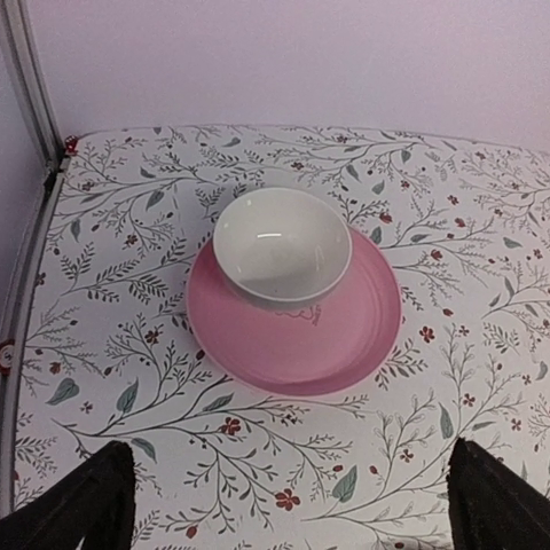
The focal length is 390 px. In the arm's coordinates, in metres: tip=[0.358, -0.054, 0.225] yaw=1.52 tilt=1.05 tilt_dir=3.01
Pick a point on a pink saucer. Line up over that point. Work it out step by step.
Pink saucer: pixel (315, 350)
Where the gripper would land: (251, 490)
Gap right in the picture ≈ 0.053 m
Gap up in the picture ≈ 0.125 m
Picture right, in the arm's axes = (cos(yaw), sin(yaw)) = (cos(1.52), sin(1.52)) = (0.051, 0.999)
Picture up, in the arm's axes = (-sin(yaw), cos(yaw)) = (-0.999, 0.051)
Move = gap right × picture right + gap up × picture up = 0.053 × (0.051, 0.999) + 0.125 × (-0.999, 0.051) = (-0.122, 0.059) m
New position = tip + move = (0.358, -0.054) + (-0.122, 0.059) = (0.236, 0.005) m
Distance to move = √((-0.122)² + 0.059²) = 0.136 m
Lined up to begin with (within 0.02 m)? 0.136 ≥ 0.02, so no
